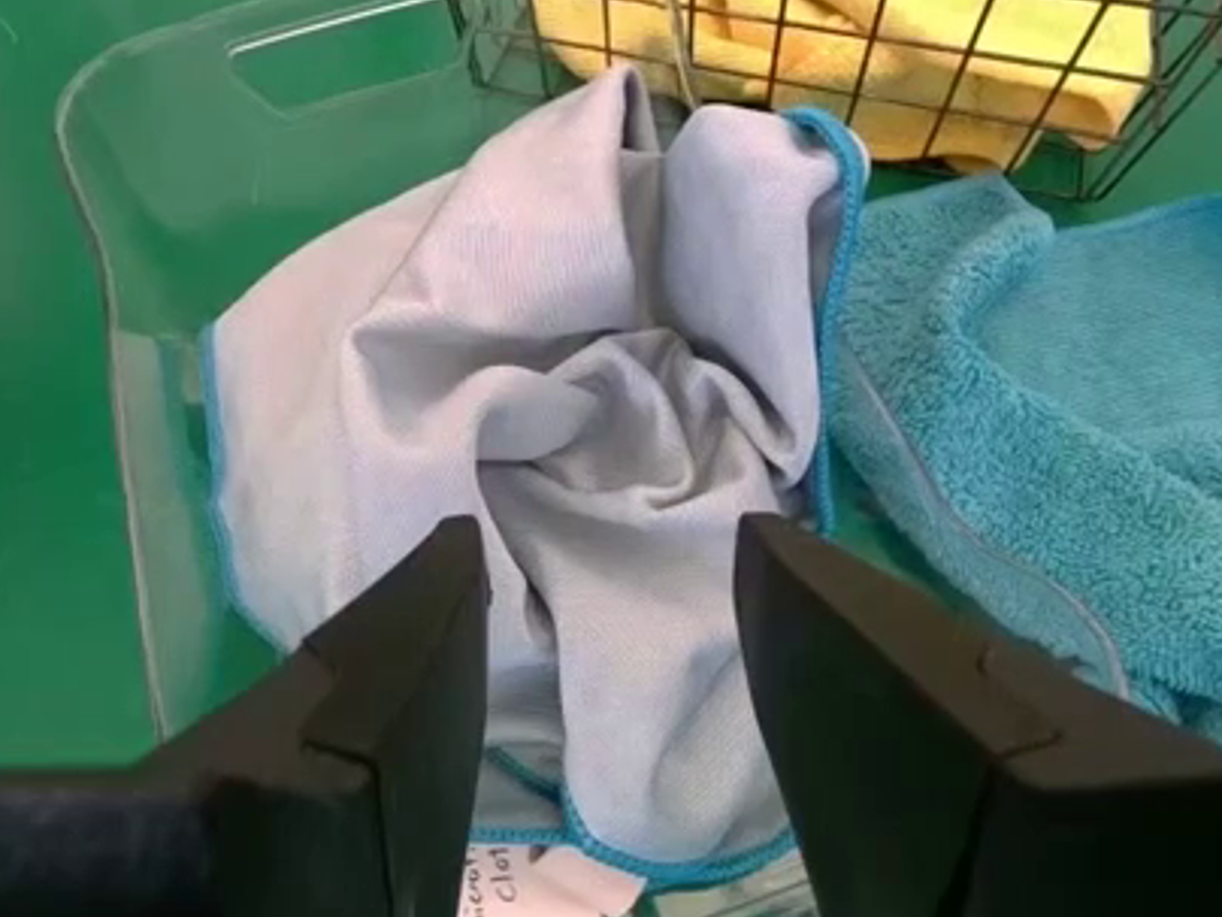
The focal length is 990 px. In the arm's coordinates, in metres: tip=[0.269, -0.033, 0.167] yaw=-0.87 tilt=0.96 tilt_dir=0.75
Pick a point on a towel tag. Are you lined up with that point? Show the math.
Towel tag: at (512, 891)
Where the gripper would land if lowered straight down: (604, 833)
Offset right in the image ≈ -0.023 m
Offset up in the image ≈ -0.005 m
Image right, in the arm's axes = (cos(yaw), sin(yaw)) = (cos(-0.87), sin(-0.87)) = (0.645, -0.764)
Image up, in the arm's axes = (-sin(yaw), cos(yaw)) = (0.764, 0.645)
Move = offset right · image right + offset up · image up = -0.023 · (0.645, -0.764) + (-0.005) · (0.764, 0.645) = (-0.019, 0.014) m
Target = tip + move = (0.269, -0.033) + (-0.019, 0.014) = (0.250, -0.019) m
Distance to move = √((-0.019)² + 0.014²) = 0.024 m
Lined up (within 0.02 m)? 0.024 ≥ 0.02, so no
